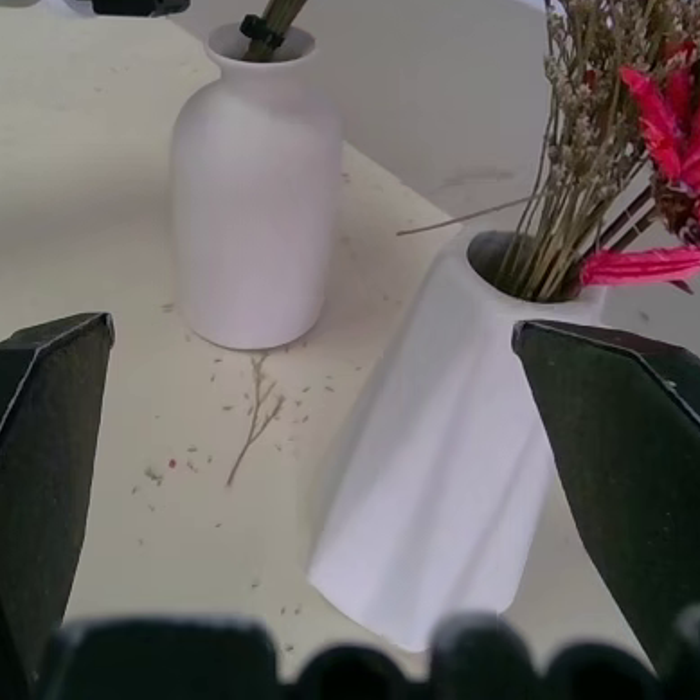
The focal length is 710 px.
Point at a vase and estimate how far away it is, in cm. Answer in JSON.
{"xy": [256, 150], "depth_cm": 28.3}
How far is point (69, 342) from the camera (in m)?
0.085
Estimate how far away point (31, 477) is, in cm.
7.1
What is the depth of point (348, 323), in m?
0.378
